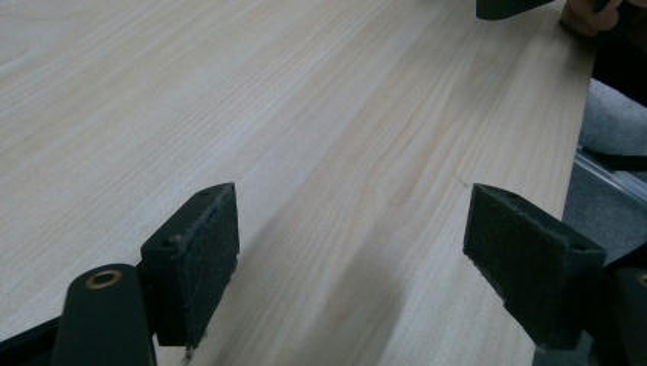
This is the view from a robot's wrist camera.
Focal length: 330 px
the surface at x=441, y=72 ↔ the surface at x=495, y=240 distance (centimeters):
13.0
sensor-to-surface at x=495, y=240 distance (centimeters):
8.5
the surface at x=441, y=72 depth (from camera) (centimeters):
18.7
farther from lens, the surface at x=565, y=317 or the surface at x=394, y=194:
surface at x=394, y=194
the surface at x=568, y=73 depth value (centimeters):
21.3
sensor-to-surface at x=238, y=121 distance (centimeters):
14.3
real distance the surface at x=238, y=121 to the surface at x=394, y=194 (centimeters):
7.4
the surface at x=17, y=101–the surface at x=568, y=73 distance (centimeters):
29.3
